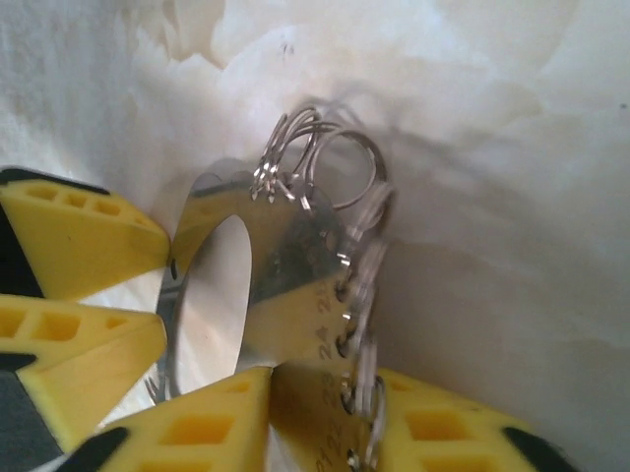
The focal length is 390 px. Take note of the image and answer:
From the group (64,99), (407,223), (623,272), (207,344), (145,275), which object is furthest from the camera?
(64,99)

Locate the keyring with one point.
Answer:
(295,265)

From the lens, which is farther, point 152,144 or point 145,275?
point 145,275

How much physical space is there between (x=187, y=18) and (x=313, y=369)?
0.403 ft

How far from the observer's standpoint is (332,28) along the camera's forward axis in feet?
0.305

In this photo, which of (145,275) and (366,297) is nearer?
(366,297)

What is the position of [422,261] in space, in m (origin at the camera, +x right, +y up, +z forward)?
(0.024, -0.005, 0.086)

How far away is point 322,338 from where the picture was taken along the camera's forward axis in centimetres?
8.5

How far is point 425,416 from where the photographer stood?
0.232ft

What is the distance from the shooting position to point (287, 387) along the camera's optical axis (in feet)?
0.307

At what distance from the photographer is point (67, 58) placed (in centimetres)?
21.4

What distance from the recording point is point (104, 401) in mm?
108

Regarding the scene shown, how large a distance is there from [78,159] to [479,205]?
0.757 ft

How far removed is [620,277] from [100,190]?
0.181 meters

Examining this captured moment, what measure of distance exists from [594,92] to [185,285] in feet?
0.474

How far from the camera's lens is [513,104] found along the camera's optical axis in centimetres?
6.9

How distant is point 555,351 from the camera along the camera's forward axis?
70 mm

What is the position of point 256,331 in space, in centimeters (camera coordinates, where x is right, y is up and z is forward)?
(-1.7, -2.6, 10.9)
